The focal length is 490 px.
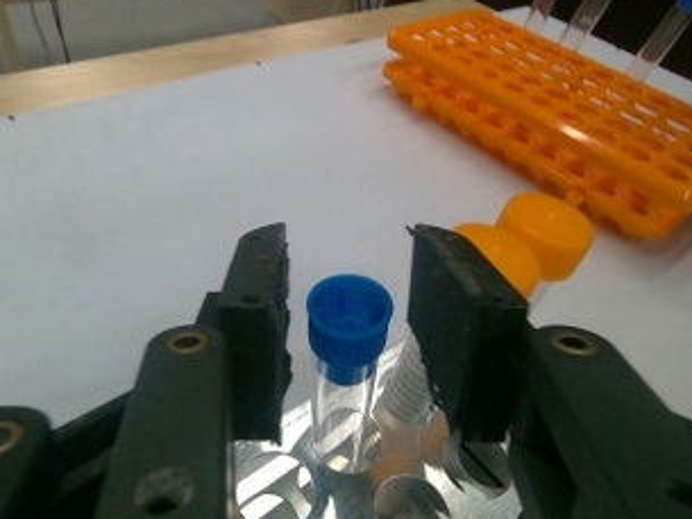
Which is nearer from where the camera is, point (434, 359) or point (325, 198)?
point (434, 359)

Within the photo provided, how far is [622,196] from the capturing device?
0.327 meters

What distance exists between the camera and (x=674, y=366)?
267 millimetres

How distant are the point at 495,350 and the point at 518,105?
0.978ft

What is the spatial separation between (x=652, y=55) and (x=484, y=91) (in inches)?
4.28

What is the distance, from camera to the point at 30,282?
0.228m

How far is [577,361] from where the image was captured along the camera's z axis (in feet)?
0.229

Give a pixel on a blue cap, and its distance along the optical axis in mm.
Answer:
[348,316], 84 mm

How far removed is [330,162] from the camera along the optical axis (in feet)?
1.114

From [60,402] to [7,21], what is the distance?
1503mm

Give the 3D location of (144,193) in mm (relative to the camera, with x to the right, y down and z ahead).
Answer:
(-122, -40, 286)

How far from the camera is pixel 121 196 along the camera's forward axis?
28.1 cm

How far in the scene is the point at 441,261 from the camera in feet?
0.294

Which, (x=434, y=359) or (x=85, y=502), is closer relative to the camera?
(x=85, y=502)

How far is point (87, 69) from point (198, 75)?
0.360ft

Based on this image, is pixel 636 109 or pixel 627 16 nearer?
pixel 636 109

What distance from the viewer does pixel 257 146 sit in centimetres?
33.9

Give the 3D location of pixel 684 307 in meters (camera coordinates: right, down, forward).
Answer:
(0.192, 0.027, 0.299)
